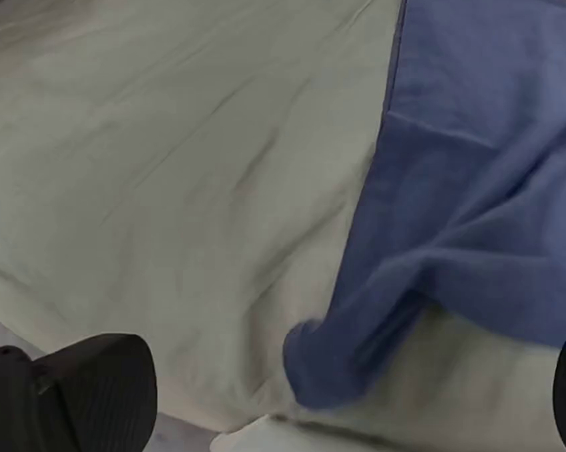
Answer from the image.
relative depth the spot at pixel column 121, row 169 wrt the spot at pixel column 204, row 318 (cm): 4.7
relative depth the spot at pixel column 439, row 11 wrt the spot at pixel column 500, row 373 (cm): 15.8
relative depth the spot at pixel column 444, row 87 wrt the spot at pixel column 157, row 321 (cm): 7.4
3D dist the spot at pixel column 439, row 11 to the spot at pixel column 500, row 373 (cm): 33.1
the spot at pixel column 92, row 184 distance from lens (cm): 21.8
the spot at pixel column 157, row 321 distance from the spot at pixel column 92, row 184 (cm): 9.8
